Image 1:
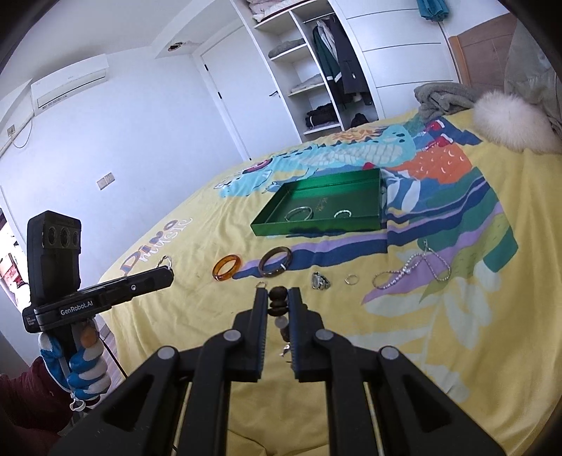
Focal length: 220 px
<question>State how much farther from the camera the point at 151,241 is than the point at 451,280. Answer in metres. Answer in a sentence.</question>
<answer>Seen from the camera, the point at 151,241 lies further off than the point at 451,280 by about 0.67 m.</answer>
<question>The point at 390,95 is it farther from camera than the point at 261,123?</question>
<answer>no</answer>
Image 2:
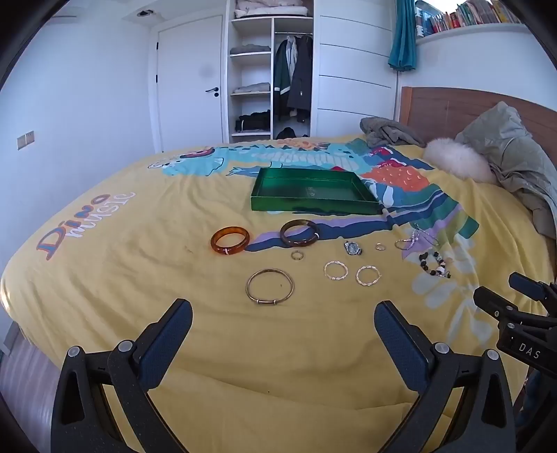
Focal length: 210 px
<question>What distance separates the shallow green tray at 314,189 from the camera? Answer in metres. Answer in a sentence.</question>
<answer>The estimated depth of the shallow green tray at 314,189 from the camera is 0.59 m.</answer>
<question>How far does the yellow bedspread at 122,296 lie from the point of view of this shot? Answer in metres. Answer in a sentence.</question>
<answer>The yellow bedspread at 122,296 is at a depth of 0.26 m.</answer>
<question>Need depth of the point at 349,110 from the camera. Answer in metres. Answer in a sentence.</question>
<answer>The depth of the point at 349,110 is 1.50 m.</answer>
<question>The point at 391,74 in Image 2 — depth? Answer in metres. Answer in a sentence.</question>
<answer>The camera is separated from the point at 391,74 in Image 2 by 1.25 m.</answer>
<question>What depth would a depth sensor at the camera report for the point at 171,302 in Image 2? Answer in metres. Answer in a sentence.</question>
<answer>The distance from the camera to the point at 171,302 in Image 2 is 0.27 m.</answer>
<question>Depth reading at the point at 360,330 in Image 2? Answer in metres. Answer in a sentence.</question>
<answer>Seen from the camera, the point at 360,330 in Image 2 lies at a depth of 0.25 m.</answer>
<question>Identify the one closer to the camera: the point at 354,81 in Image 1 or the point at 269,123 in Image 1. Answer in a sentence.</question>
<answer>In the depth comparison of the point at 354,81 in Image 1 and the point at 269,123 in Image 1, the closer one is the point at 354,81 in Image 1.</answer>
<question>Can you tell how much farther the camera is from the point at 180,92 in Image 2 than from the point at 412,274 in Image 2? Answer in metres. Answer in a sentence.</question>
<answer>Behind the point at 412,274 in Image 2, at a greater camera distance, sits the point at 180,92 in Image 2, by 1.52 m.</answer>
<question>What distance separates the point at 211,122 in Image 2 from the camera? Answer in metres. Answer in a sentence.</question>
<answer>The camera sees the point at 211,122 in Image 2 at a depth of 2.07 m.</answer>
